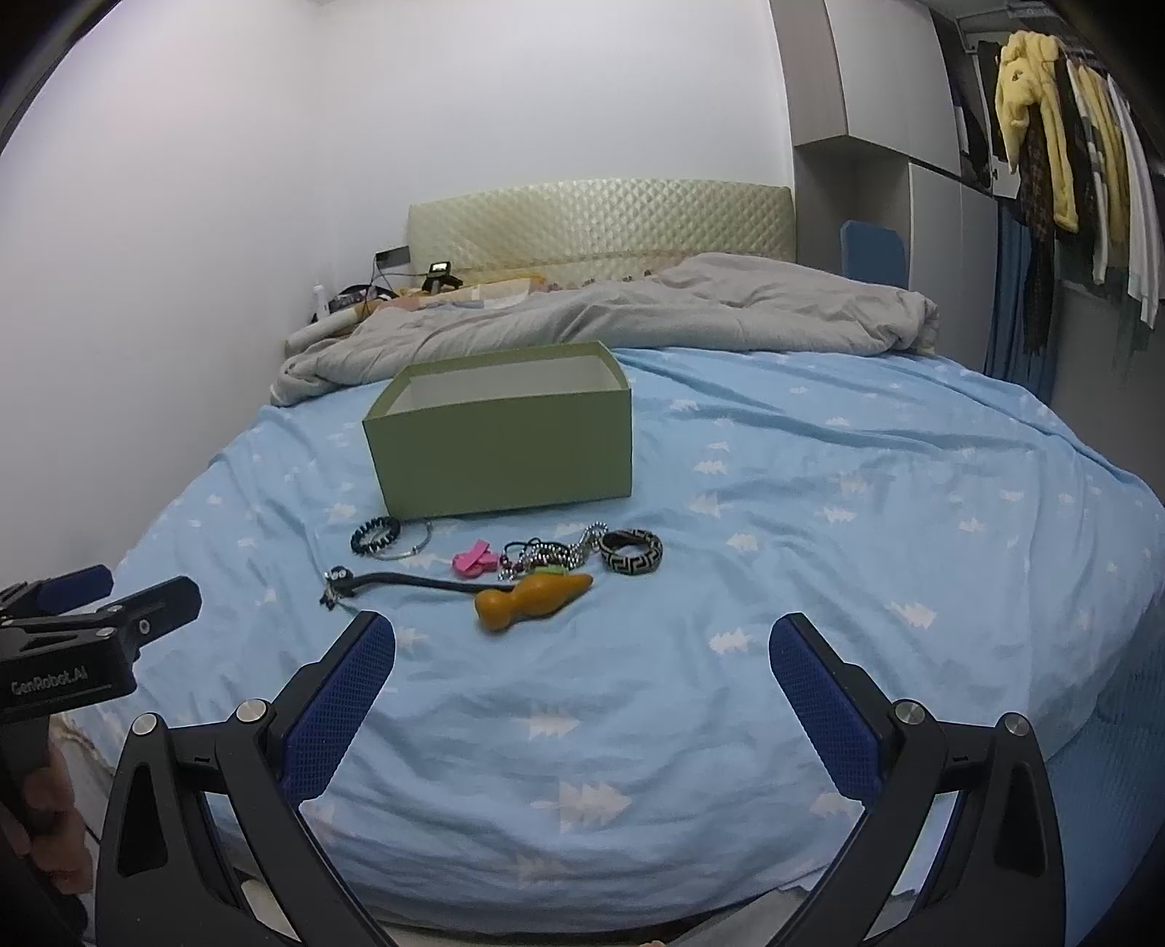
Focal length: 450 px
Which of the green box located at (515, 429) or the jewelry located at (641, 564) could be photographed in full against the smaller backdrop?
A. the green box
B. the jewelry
B. the jewelry
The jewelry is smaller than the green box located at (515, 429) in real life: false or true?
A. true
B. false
A. true
